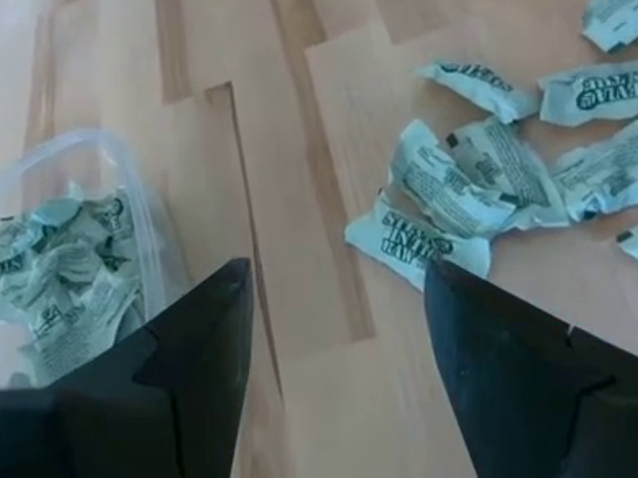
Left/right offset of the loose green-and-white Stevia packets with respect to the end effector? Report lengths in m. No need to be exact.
Close to 0.12 m right.
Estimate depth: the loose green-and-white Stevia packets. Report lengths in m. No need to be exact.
0.21 m or so.
